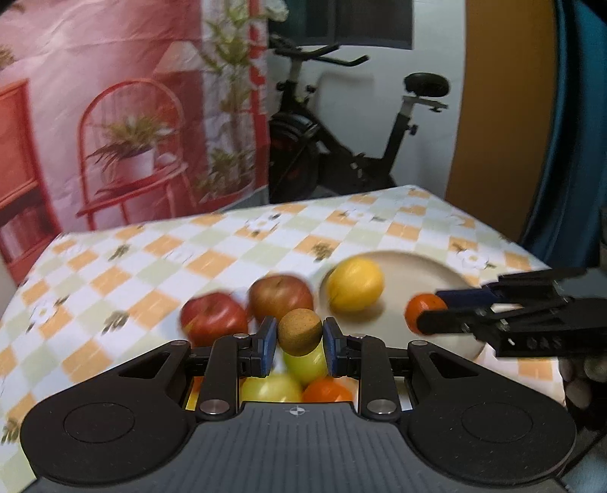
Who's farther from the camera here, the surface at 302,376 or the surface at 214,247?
The surface at 214,247.
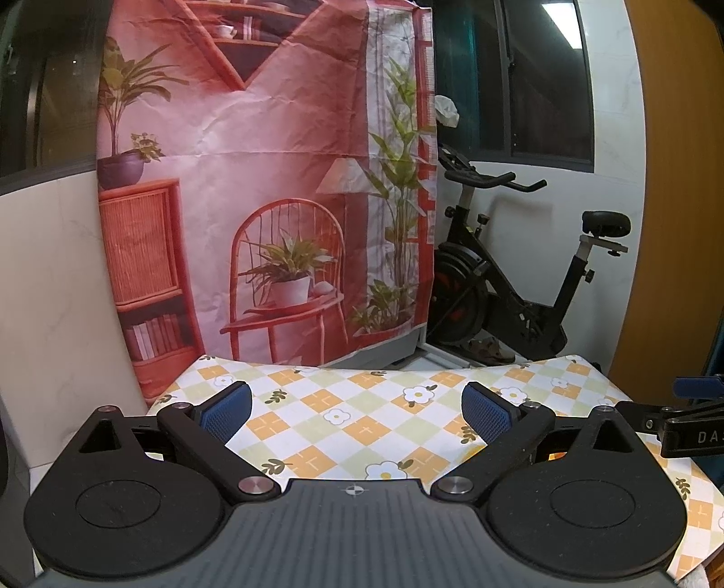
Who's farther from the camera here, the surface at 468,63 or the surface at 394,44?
The surface at 468,63.
